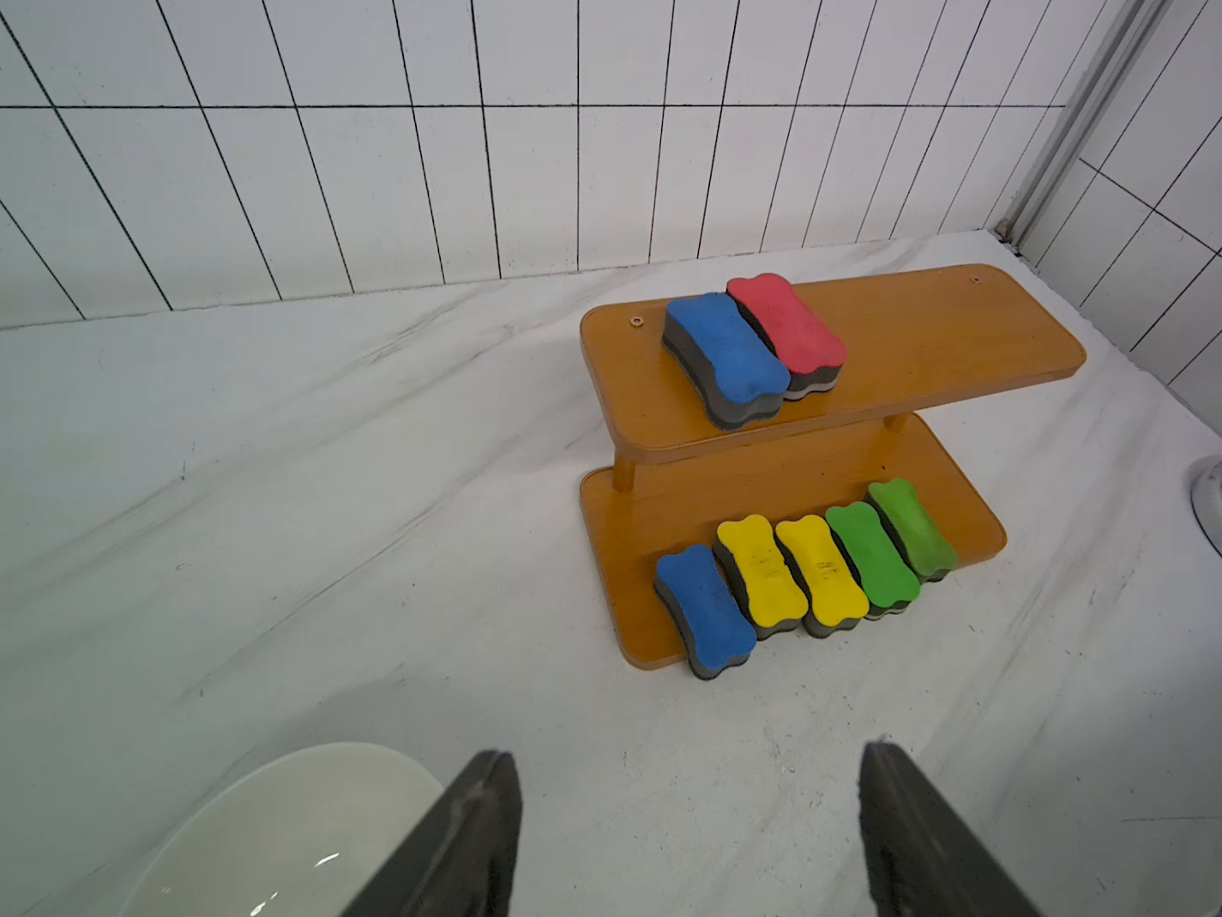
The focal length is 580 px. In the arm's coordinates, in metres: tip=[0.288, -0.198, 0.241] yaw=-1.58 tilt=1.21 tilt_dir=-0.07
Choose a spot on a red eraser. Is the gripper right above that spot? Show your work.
Red eraser: pixel (795, 334)
Where the gripper would land: (589, 914)
Gap right in the image ≈ 0.072 m
Gap up in the image ≈ 0.201 m
Image right, in the arm's axes = (cos(yaw), sin(yaw)) = (cos(-1.58), sin(-1.58)) = (-0.009, -1.000)
Image up, in the arm's axes = (-sin(yaw), cos(yaw)) = (1.000, -0.009)
Move = gap right × image right + gap up × image up = 0.072 × (-0.009, -1.000) + 0.201 × (1.000, -0.009) = (0.200, -0.074) m
Goal = tip + move = (0.288, -0.198) + (0.200, -0.074) = (0.488, -0.272) m
Distance to move = √(0.200² + (-0.074)²) = 0.213 m
Lined up (within 0.02 m)? 0.213 ≥ 0.02, so no
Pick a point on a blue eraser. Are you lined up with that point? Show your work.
Blue eraser: pixel (715, 630)
Where the gripper would land: (589, 914)
Gap right in the image ≈ 0.058 m
Gap up in the image ≈ 0.117 m
Image right, in the arm's axes = (cos(yaw), sin(yaw)) = (cos(-1.58), sin(-1.58)) = (-0.009, -1.000)
Image up, in the arm's axes = (-sin(yaw), cos(yaw)) = (1.000, -0.009)
Move = gap right × image right + gap up × image up = 0.058 × (-0.009, -1.000) + 0.117 × (1.000, -0.009) = (0.116, -0.059) m
Goal = tip + move = (0.288, -0.198) + (0.116, -0.059) = (0.404, -0.257) m
Distance to move = √(0.116² + (-0.059)²) = 0.130 m
Lined up (within 0.02 m)? 0.130 ≥ 0.02, so no
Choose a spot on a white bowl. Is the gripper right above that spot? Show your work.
White bowl: pixel (263, 865)
Where the gripper would land: (589, 914)
Gap right in the image ≈ -0.141 m
Gap up in the image ≈ 0.013 m
Image right, in the arm's axes = (cos(yaw), sin(yaw)) = (cos(-1.58), sin(-1.58)) = (-0.009, -1.000)
Image up, in the arm's axes = (-sin(yaw), cos(yaw)) = (1.000, -0.009)
Move = gap right × image right + gap up × image up = -0.141 × (-0.009, -1.000) + 0.013 × (1.000, -0.009) = (0.014, 0.141) m
Goal = tip + move = (0.288, -0.198) + (0.014, 0.141) = (0.302, -0.057) m
Distance to move = √(0.014² + 0.141²) = 0.142 m
Lined up (within 0.02 m)? 0.142 ≥ 0.02, so no
